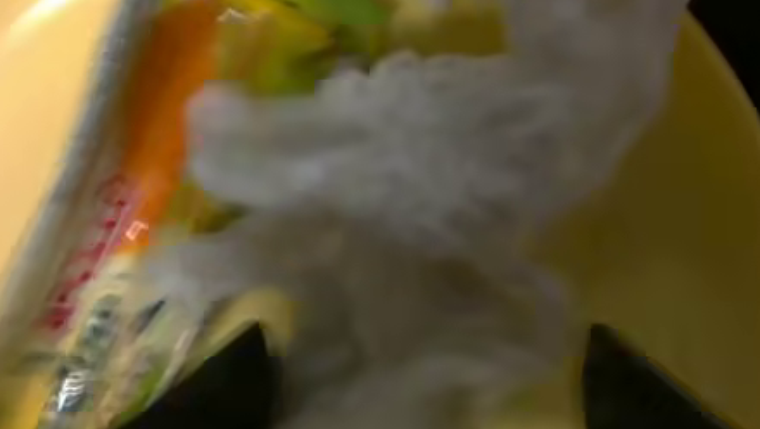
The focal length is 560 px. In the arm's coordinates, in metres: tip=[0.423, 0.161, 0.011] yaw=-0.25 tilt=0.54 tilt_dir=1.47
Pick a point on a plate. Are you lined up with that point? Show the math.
Plate: at (679, 253)
Spot straight below the gripper: (418, 373)
Offset right in the image ≈ 0.045 m
Offset up in the image ≈ 0.021 m
Image right, in the arm's axes = (cos(yaw), sin(yaw)) = (cos(-0.25), sin(-0.25)) = (0.969, -0.247)
Image up, in the arm's axes = (-sin(yaw), cos(yaw)) = (0.247, 0.969)
Move = offset right × image right + offset up × image up = 0.045 × (0.969, -0.247) + 0.021 × (0.247, 0.969) = (0.049, 0.009) m
New position = tip + move = (0.423, 0.161) + (0.049, 0.009) = (0.472, 0.170) m
Length of the move = √(0.049² + 0.009²) = 0.050 m
Lined up (within 0.02 m)? 0.050 ≥ 0.02, so no
